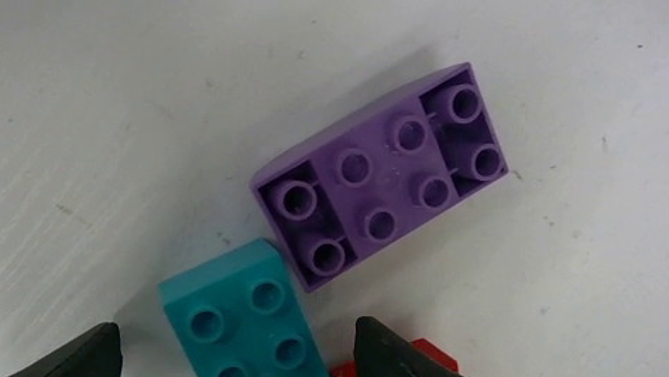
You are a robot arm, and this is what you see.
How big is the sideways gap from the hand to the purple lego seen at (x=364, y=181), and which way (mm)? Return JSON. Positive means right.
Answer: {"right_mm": 31}
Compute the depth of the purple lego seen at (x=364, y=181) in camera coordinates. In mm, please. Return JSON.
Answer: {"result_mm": 134}
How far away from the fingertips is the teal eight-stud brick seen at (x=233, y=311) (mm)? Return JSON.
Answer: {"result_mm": 15}
